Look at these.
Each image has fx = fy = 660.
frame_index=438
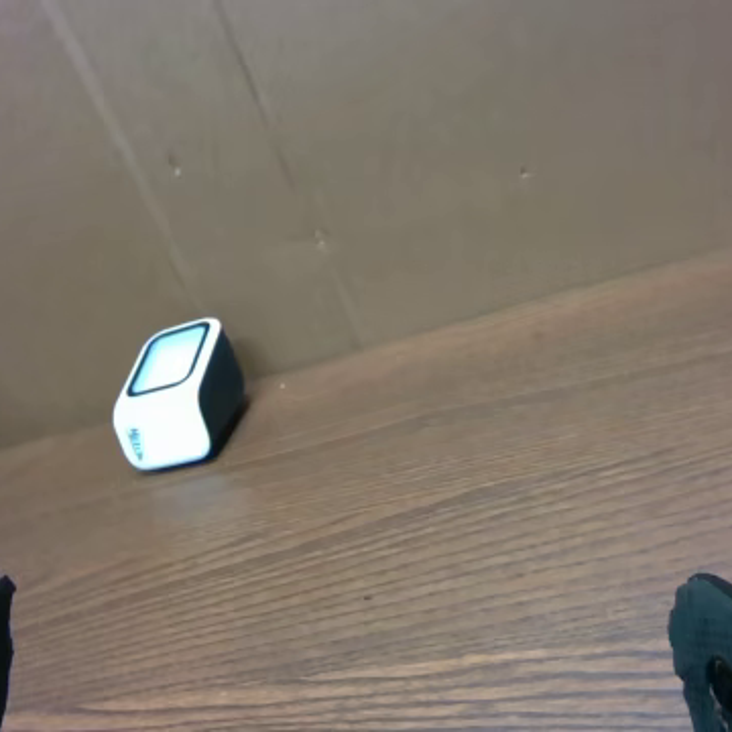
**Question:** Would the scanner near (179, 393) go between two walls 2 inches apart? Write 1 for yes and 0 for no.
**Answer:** 0

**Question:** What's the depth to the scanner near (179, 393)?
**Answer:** ~21.9 inches

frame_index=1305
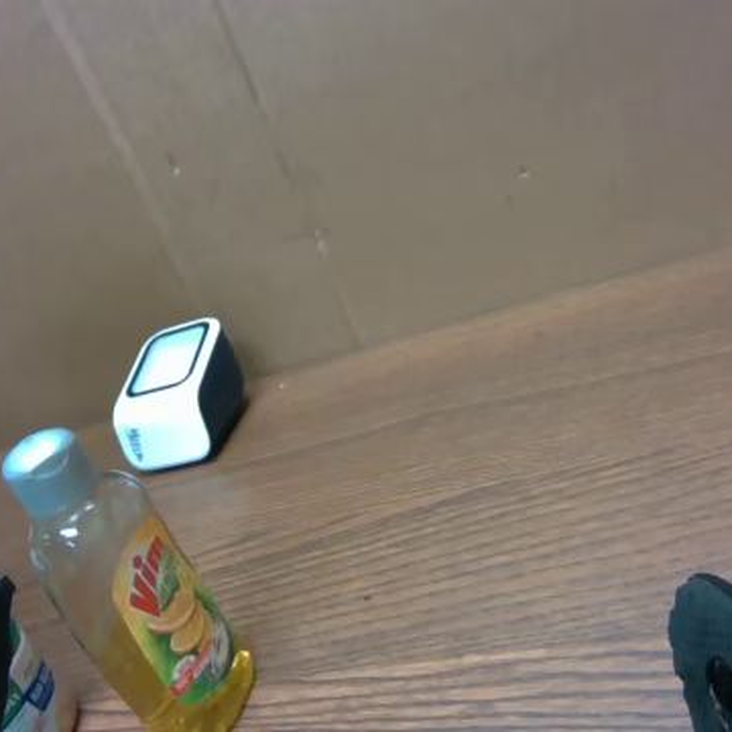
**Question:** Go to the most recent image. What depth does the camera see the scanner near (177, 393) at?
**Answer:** ~21.9 inches

